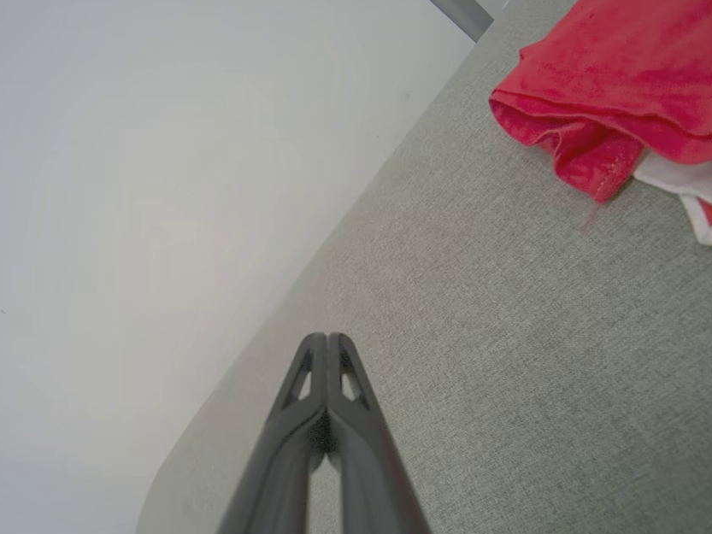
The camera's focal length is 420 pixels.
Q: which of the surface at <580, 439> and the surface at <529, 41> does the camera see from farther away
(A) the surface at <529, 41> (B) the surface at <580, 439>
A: A
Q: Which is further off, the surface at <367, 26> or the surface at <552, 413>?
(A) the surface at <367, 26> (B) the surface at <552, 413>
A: A
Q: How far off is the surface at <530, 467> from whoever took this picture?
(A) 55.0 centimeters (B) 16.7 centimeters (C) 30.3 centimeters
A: B
